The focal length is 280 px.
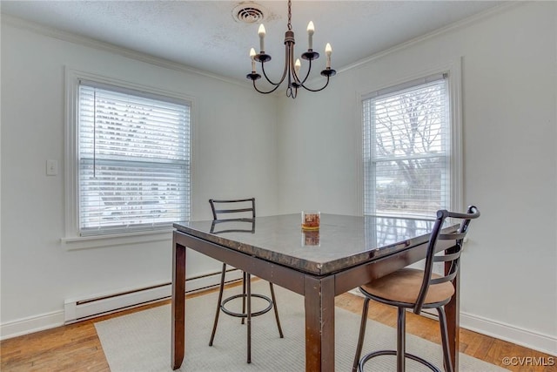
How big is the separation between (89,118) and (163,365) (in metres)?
2.01

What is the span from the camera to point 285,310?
96.3 inches

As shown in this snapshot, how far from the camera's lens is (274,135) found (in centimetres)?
377

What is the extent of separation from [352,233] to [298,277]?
50cm

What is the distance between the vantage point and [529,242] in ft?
6.17

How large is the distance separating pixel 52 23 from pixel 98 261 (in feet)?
6.26

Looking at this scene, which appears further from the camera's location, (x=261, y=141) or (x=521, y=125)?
(x=261, y=141)

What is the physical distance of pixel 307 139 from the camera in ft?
11.0

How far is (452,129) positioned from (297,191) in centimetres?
179

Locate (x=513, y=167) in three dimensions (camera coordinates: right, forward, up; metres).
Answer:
(1.59, 1.93, 0.12)

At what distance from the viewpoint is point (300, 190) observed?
11.4ft

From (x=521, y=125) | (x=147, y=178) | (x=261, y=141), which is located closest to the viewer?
(x=521, y=125)

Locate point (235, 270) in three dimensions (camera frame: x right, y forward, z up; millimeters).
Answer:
(-485, 3197, -950)

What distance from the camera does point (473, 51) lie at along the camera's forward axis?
2119 millimetres

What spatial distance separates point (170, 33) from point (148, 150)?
3.45ft

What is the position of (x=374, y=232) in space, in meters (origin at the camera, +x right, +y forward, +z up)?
(0.43, 1.27, -0.21)

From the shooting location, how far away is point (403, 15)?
207cm

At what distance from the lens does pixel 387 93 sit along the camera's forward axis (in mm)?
2600

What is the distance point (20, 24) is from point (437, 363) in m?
3.67

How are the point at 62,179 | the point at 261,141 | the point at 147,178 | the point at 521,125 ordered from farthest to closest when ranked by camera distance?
the point at 261,141 > the point at 147,178 > the point at 62,179 > the point at 521,125

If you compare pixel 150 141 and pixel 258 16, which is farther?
pixel 150 141

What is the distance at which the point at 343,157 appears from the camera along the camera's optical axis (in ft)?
9.78

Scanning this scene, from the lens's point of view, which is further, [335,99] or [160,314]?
[335,99]
